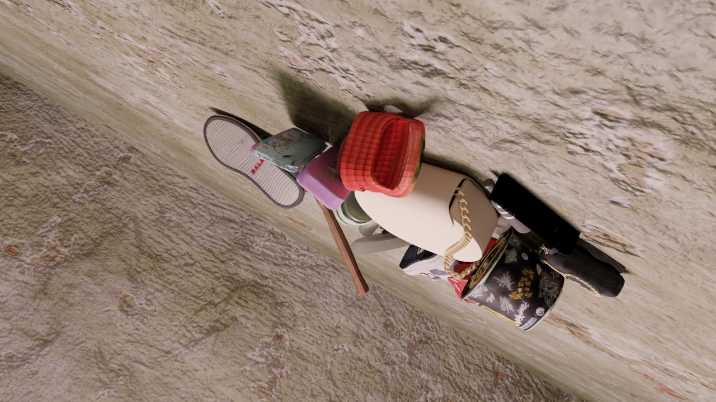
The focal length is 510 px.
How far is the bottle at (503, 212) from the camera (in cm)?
67.1
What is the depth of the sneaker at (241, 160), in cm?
107.8
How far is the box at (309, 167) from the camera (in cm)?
78.4
